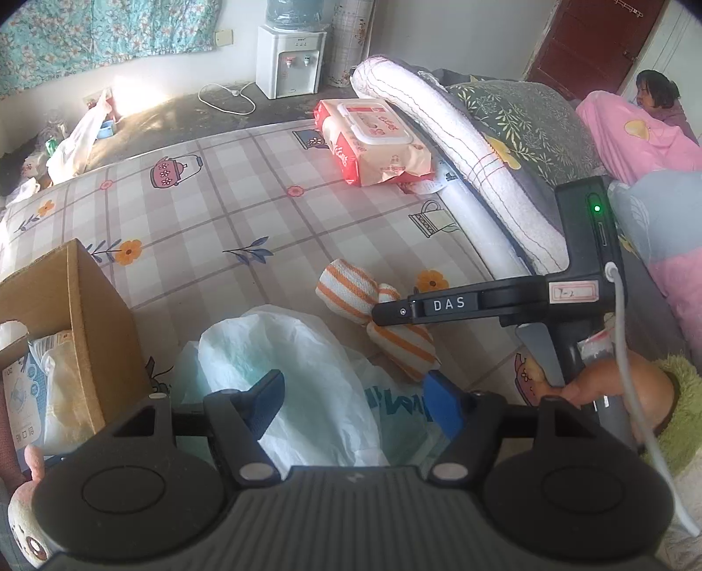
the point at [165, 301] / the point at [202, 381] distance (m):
0.153
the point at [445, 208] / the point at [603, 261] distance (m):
0.287
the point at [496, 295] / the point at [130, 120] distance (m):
1.738
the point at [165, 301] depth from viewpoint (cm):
28.3
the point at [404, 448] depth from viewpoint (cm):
17.7
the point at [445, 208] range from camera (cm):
41.0
